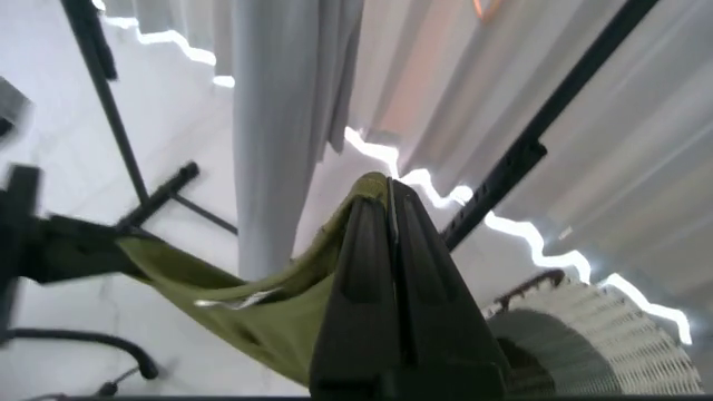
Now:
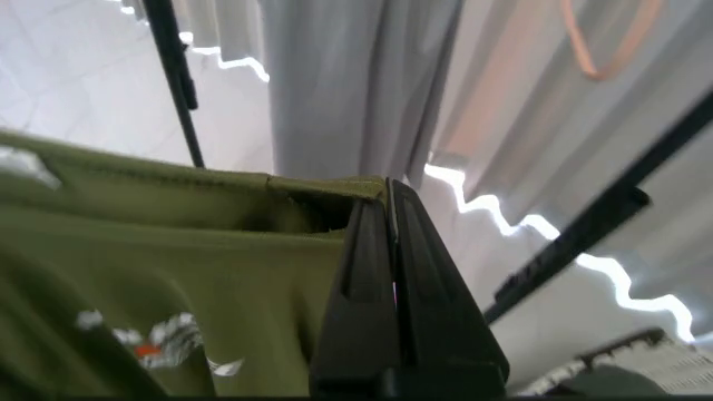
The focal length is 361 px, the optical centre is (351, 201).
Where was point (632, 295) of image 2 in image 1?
[546, 253]
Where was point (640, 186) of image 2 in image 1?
[539, 139]
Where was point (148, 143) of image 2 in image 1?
[60, 123]
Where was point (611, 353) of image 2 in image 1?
[521, 293]
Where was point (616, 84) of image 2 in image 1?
[527, 62]
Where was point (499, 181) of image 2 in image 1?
[430, 155]
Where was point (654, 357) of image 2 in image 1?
[556, 295]
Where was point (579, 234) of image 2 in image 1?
[494, 186]
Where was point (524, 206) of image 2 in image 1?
[452, 178]
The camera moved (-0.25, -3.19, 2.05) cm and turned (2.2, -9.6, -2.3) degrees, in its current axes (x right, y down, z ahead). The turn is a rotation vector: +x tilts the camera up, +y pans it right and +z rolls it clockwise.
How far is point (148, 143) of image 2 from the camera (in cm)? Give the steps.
In image 1: (60, 123)
Lens distortion: small
Without the rotation = (60, 123) rotated by (-2.2, 9.6, 2.3) degrees = (153, 136)
Shift in y = 136 − 143 = -7 px, too small to triangulate
Estimated depth ≈ 127.8 cm
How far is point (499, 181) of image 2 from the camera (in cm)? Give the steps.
In image 1: (430, 155)
Lens distortion: small
Without the rotation = (430, 155) rotated by (-2.2, 9.6, 2.3) degrees = (498, 172)
Shift in y = 172 − 181 = -9 px, too small to triangulate
Estimated depth ≈ 117.0 cm
